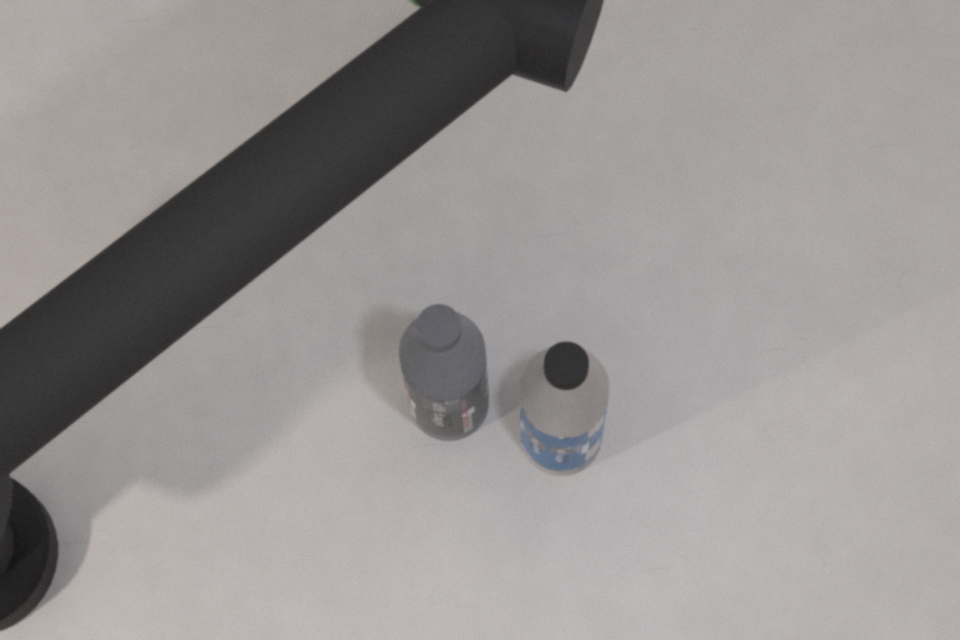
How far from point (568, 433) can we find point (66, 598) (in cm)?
40.0

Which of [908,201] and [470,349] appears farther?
[908,201]

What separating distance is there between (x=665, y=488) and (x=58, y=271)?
501 mm

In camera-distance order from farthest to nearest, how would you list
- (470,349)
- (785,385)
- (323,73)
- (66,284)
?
1. (323,73)
2. (785,385)
3. (470,349)
4. (66,284)

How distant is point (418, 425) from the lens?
4.615ft

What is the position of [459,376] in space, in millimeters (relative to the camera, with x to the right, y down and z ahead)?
(-14, 39, 1276)

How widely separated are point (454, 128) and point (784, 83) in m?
0.268

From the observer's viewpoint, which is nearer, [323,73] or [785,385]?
[785,385]

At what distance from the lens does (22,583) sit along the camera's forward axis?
134.6 centimetres

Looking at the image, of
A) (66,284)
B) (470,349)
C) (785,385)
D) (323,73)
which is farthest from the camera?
(323,73)

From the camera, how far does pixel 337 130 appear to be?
1.143m

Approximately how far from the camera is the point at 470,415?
1360mm

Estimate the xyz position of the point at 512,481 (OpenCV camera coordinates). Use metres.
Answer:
(0.024, 0.121, 1.397)

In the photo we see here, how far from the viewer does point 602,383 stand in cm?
127.1

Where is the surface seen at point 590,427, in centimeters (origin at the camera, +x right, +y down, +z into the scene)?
(7.6, 7.4, 128.6)

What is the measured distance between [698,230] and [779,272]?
0.233ft

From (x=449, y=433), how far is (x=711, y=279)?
24.0 cm

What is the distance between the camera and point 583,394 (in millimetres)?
1252

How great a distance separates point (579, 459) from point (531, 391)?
4.43 inches

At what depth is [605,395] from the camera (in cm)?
127.5

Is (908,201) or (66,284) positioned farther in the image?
(908,201)

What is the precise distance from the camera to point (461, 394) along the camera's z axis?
1.298m

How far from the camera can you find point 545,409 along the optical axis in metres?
1.263
